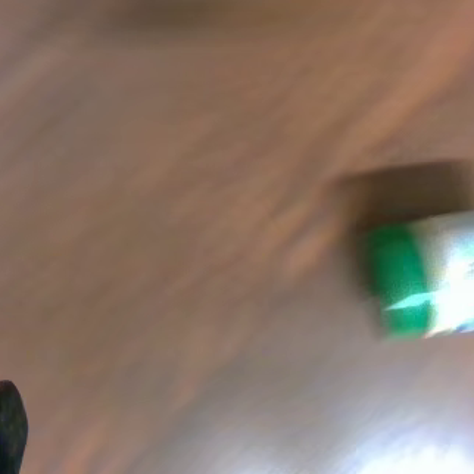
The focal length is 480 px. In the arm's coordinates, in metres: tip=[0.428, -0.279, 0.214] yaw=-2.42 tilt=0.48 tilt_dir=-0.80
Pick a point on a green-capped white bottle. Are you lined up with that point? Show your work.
Green-capped white bottle: at (455, 274)
Going straight down, the gripper lands at: (267, 305)
Error right in the picture ≈ 0.101 m
Error up in the picture ≈ 0.023 m
Picture right, in the arm's axes = (cos(yaw), sin(yaw)) = (cos(-2.42), sin(-2.42)) = (-0.751, -0.661)
Picture up, in the arm's axes = (-sin(yaw), cos(yaw)) = (0.661, -0.751)
Move = error right · picture right + error up · picture up = 0.101 · (-0.751, -0.661) + 0.023 · (0.661, -0.751) = (-0.061, -0.084) m
Target = tip + move = (0.428, -0.279) + (-0.061, -0.084) = (0.367, -0.363) m
Length of the move = √((-0.061)² + (-0.084)²) = 0.104 m
Lined up (within 0.02 m)? 0.104 ≥ 0.02, so no
